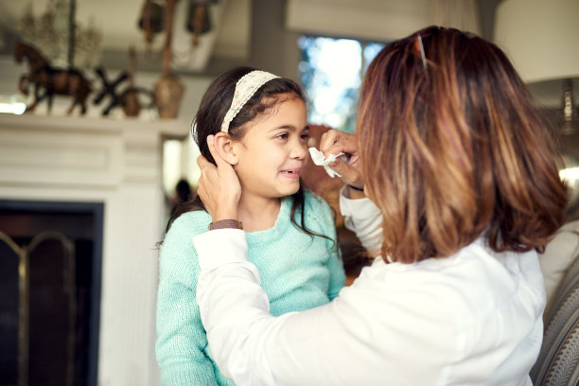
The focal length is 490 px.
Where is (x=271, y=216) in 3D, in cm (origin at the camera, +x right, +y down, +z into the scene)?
(-4, 6, 122)

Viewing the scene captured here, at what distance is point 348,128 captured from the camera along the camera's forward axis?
318 centimetres

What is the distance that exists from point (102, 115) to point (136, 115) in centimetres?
16

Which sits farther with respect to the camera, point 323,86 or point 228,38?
point 323,86

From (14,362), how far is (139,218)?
858 millimetres

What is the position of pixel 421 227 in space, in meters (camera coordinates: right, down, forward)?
(0.19, 0.05, 0.70)

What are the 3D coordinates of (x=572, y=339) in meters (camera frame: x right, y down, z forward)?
(0.55, 0.29, 0.95)

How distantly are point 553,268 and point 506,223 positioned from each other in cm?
59

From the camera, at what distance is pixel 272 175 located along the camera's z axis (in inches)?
43.6

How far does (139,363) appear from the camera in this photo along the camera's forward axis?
215 cm

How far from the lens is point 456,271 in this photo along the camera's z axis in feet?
2.15

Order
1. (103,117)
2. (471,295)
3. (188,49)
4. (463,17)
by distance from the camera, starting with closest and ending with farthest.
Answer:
(471,295), (103,117), (188,49), (463,17)

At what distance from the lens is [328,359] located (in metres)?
0.66

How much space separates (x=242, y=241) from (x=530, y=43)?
5.69 feet

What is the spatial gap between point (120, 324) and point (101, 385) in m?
0.27

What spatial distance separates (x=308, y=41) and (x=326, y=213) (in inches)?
80.9

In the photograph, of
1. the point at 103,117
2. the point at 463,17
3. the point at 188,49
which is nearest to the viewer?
the point at 103,117

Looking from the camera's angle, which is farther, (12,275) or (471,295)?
(12,275)

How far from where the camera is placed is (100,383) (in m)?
2.13

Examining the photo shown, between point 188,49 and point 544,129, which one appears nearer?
point 544,129

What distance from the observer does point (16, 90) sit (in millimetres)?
2434

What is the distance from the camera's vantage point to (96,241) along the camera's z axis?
221 centimetres

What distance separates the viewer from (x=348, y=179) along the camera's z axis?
1124 mm
